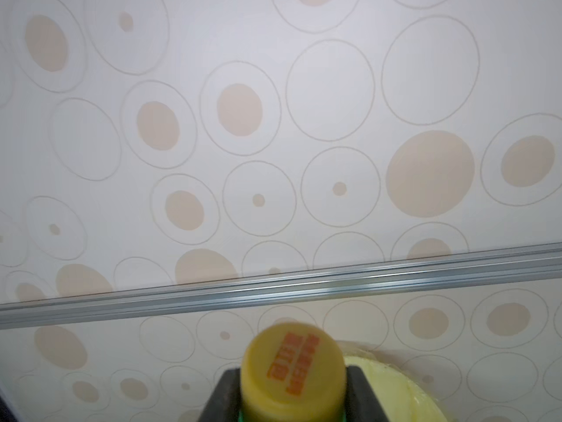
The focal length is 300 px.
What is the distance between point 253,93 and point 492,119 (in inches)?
11.11

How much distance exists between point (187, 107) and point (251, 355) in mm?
357

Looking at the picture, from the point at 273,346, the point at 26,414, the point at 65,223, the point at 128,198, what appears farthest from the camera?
the point at 26,414

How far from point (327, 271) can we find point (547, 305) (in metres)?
0.316

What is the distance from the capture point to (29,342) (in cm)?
58.8

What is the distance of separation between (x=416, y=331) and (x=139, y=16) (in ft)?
1.809

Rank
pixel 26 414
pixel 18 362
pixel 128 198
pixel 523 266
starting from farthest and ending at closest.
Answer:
pixel 26 414, pixel 18 362, pixel 128 198, pixel 523 266

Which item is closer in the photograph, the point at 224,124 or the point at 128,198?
the point at 224,124

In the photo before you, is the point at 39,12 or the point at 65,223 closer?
the point at 39,12

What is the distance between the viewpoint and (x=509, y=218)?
14.46 inches

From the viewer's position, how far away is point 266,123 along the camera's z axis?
37.2 centimetres

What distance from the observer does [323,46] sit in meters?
0.333

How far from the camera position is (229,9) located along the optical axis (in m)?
0.336

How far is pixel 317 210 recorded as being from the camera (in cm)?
40.3

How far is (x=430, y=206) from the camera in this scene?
0.378 metres

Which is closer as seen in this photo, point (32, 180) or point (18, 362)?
point (32, 180)

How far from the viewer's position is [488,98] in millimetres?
326

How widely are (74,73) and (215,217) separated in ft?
0.802

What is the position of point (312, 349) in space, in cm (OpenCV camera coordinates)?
(0.9, 3.6, 8.0)

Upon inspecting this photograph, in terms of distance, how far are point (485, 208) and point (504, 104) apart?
11.9 centimetres

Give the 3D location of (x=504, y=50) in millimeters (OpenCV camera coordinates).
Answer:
(241, -161, 308)

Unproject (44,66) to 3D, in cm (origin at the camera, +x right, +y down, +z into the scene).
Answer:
(-30.2, -17.3, 39.2)

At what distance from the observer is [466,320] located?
1.413 feet
